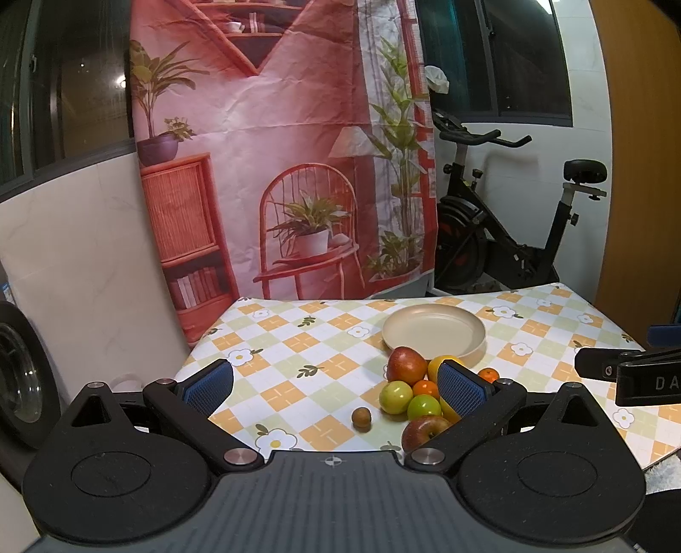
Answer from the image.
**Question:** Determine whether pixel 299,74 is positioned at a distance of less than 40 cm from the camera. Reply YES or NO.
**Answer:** NO

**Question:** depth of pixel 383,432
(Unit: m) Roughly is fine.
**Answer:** Its depth is about 0.39 m.

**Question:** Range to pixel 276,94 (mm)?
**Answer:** Roughly 894 mm from the viewpoint.

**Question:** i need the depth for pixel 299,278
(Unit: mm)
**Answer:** I'd estimate 1160 mm.

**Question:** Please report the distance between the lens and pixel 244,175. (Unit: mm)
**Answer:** Approximately 925 mm.

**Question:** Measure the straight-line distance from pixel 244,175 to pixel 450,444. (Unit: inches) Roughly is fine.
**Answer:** I get 39 in.

